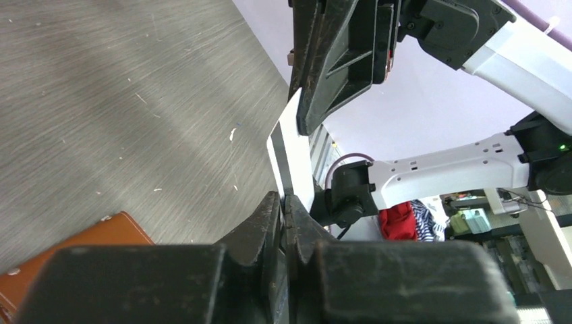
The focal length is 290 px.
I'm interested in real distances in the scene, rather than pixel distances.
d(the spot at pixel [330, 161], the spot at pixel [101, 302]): 0.71 meters
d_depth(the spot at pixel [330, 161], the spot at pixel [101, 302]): 0.70 meters
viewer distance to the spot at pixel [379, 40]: 0.19 meters
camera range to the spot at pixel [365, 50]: 0.19 meters
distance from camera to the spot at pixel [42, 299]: 0.03 meters
